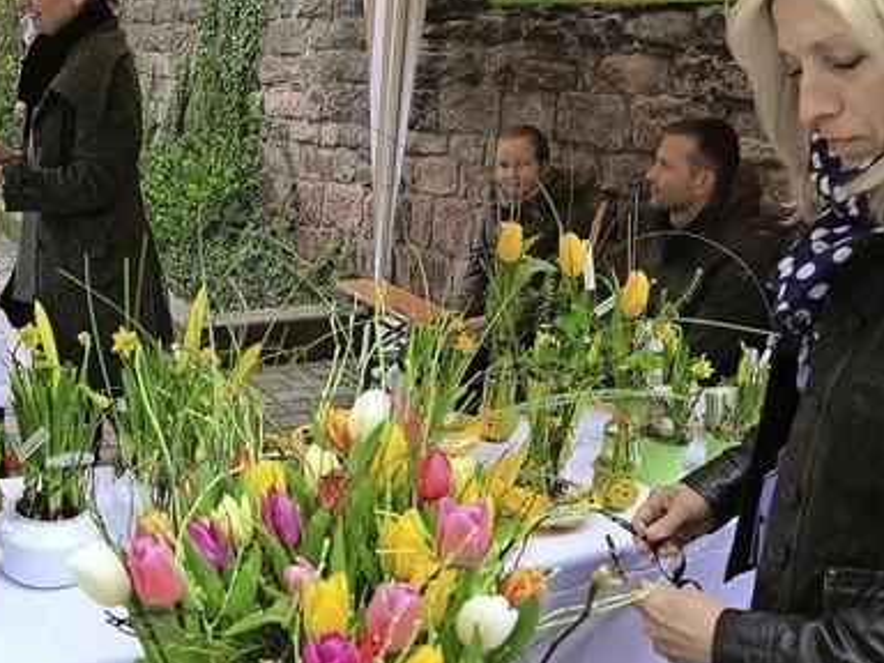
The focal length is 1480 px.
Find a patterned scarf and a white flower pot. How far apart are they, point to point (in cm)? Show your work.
Patterned scarf: at (832, 245), depth: about 171.8 cm
White flower pot: at (42, 549), depth: about 210.9 cm
Gap in the image plane: about 106.3 cm
Depth gap = 210.9 - 171.8 = 39.1 cm
Total distance = sqrt(gap in the image plane^2 + depth gap^2) = sqrt(106.3^2 + 39.1^2) = 113.3 cm
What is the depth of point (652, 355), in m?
2.647
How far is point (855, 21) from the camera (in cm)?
154.4
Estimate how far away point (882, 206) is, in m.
1.628
